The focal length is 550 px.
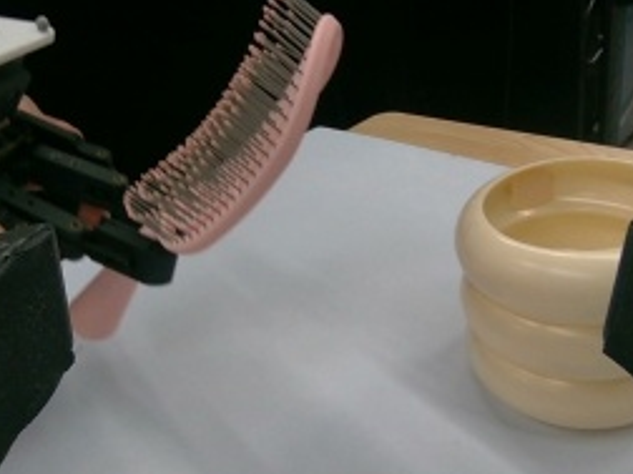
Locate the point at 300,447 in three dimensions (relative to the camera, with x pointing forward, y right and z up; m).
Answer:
(0.280, -0.009, -0.109)

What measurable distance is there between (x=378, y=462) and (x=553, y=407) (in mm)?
86

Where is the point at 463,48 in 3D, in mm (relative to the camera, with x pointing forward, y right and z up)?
(1394, 368, 473)

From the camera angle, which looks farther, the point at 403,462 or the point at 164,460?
the point at 164,460

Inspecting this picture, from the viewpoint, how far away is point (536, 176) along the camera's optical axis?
0.905 ft

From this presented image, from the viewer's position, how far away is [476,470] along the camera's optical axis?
250 mm

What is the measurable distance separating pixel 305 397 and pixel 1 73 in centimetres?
22.3

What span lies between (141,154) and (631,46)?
1424 millimetres

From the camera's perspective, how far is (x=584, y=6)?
137.8 centimetres

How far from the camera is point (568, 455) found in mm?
247

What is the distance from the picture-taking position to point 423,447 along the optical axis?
0.266 meters

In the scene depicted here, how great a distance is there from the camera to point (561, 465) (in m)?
0.244

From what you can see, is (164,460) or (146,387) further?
(146,387)

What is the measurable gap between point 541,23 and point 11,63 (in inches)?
54.79

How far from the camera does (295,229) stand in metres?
0.467

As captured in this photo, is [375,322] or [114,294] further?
[375,322]

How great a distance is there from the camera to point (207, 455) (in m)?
0.288

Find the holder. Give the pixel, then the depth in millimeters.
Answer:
(573, 289), 211 millimeters
